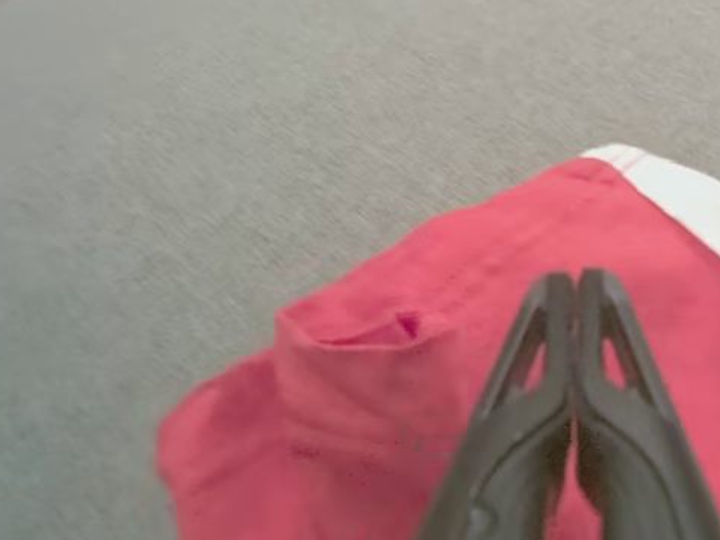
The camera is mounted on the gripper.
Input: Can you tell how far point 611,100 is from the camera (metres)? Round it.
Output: About 0.27 m from the camera.
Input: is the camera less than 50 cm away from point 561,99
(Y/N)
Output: Y
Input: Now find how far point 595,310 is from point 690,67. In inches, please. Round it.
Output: They're about 9 in apart.
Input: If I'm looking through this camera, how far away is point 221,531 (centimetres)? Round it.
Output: It's roughly 15 cm from the lens.
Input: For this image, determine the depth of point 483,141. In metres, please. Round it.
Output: About 0.28 m.
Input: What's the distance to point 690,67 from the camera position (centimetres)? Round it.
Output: I'd estimate 28 cm.
